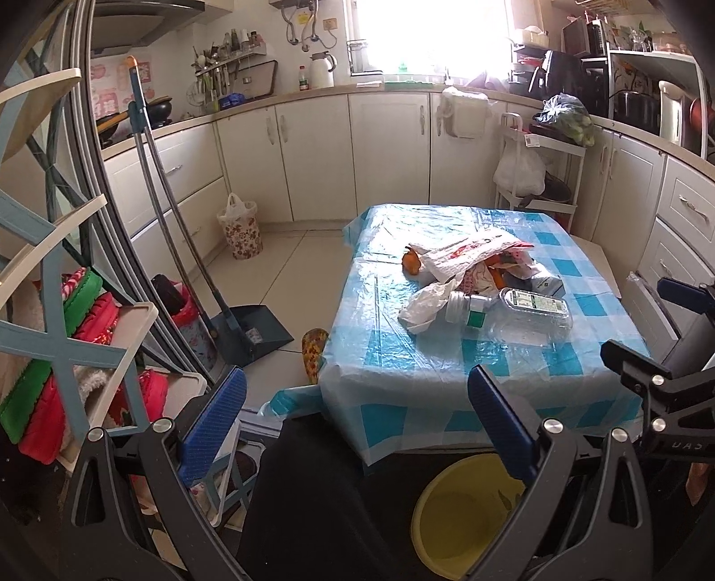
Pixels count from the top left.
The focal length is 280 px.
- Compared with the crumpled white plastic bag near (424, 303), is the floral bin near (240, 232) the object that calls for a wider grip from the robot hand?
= yes
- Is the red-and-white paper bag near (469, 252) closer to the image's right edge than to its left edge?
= yes
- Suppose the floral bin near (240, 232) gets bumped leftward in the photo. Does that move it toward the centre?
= no
